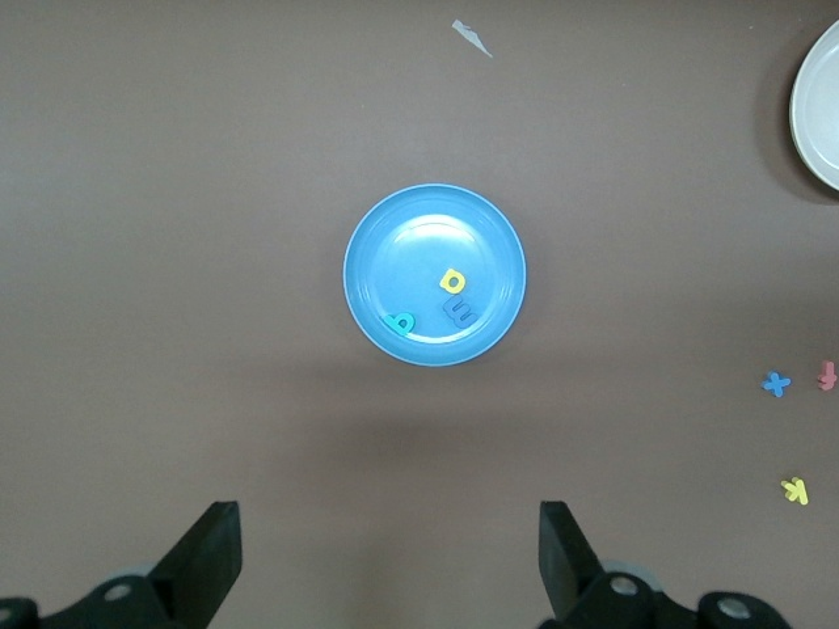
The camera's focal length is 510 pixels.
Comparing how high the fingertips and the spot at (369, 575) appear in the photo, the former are higher.
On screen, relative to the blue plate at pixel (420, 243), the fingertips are lower.
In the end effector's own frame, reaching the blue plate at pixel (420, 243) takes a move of 0.6 cm to the right, 11.2 cm up and 41.0 cm forward.
